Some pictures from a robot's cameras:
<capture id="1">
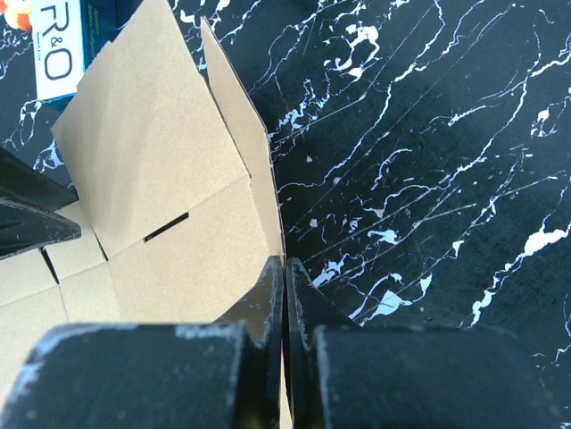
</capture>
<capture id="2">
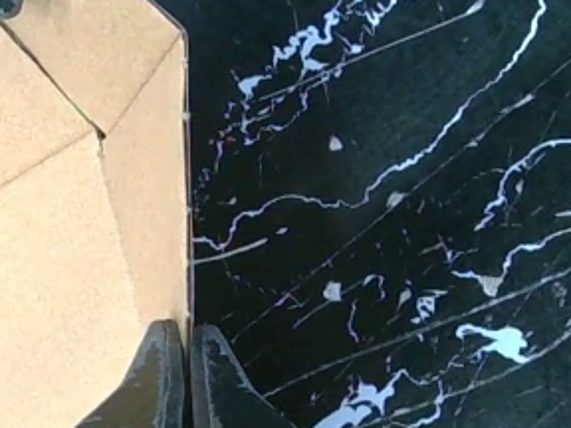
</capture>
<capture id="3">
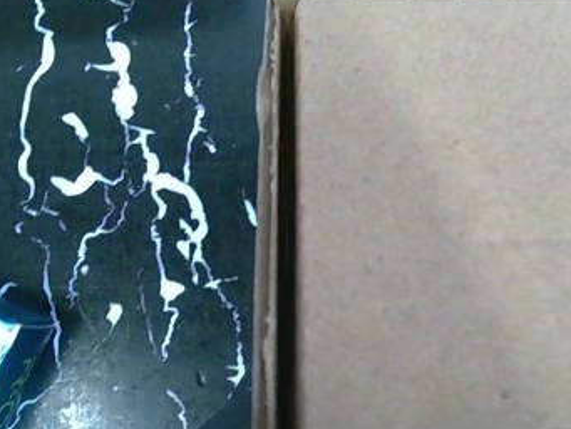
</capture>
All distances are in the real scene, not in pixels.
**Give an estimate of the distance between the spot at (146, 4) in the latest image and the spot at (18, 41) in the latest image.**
Best guess: 47 millimeters.

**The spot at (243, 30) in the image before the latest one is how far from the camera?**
I'd say 271 millimeters.

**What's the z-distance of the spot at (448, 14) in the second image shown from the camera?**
Estimated at 255 millimeters.

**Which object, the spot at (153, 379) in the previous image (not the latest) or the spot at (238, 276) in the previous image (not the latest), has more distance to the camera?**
That's the spot at (238, 276) in the previous image (not the latest).

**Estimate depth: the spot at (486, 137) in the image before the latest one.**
That's 251 millimeters.

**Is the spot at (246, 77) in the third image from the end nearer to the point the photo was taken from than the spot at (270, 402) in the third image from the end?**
no

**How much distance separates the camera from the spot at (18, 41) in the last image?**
About 243 millimeters from the camera.

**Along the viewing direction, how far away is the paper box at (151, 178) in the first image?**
252 millimeters.

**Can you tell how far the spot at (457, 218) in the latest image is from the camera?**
Around 76 millimeters.

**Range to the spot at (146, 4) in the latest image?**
Roughly 249 millimeters from the viewpoint.

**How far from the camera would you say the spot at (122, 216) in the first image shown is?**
Maybe 273 millimeters.

